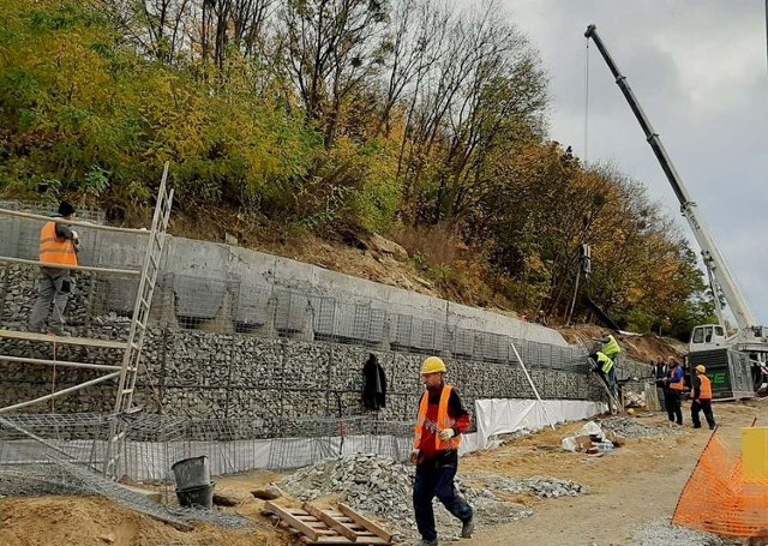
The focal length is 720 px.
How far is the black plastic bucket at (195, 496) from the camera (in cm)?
697.7
